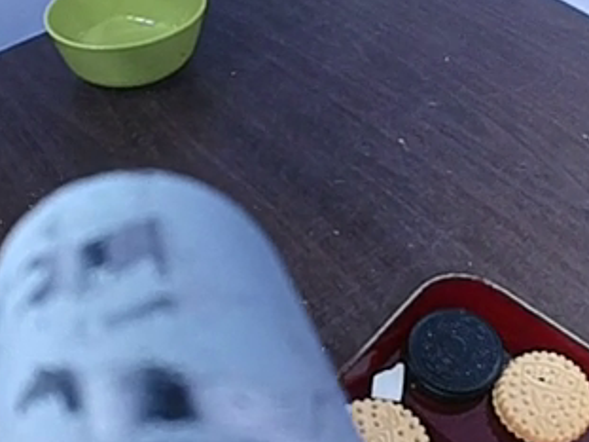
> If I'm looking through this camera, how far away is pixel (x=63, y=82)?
Somewhere near 17.1 inches.
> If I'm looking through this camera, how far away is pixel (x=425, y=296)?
Somewhere near 11.9 inches.
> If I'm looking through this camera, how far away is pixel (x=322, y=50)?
Somewhere near 18.6 inches.
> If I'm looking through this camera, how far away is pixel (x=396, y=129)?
Somewhere near 16.2 inches.
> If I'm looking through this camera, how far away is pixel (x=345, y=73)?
Somewhere near 17.8 inches.
